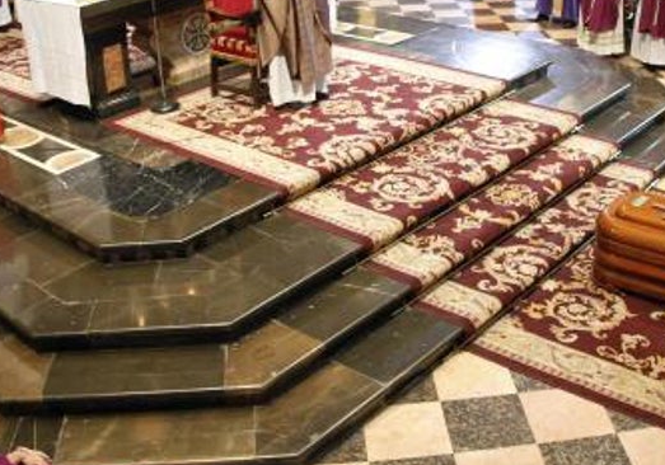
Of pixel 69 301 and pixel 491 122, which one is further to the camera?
pixel 491 122

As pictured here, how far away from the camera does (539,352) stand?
21.7 ft

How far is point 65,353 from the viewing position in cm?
648

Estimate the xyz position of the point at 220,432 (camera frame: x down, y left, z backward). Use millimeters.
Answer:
(1046, 583, -5914)

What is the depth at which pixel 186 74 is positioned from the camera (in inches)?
400

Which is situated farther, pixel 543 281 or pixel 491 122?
pixel 491 122

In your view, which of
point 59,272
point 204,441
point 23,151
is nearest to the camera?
point 204,441

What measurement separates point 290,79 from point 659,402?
4437 mm

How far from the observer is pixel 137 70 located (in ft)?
32.6

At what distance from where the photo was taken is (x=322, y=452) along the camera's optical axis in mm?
5847

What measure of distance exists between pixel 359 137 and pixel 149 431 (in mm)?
3373

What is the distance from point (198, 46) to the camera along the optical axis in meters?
10.2

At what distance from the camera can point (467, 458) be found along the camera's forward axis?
5765mm

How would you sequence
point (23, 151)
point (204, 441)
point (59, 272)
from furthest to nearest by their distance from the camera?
point (23, 151), point (59, 272), point (204, 441)

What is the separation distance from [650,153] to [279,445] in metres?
4.86

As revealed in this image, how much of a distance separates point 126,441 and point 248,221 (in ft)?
6.77

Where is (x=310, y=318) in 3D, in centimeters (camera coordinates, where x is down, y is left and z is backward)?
(51, 13, -667)

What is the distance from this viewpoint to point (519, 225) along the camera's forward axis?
7938 mm

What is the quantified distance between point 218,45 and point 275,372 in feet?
13.5

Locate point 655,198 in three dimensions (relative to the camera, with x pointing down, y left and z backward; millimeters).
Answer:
(-219, -2093, -7161)

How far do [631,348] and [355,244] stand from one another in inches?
72.7

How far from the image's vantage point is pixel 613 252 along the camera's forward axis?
7.02 m

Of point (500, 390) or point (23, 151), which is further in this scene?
point (23, 151)
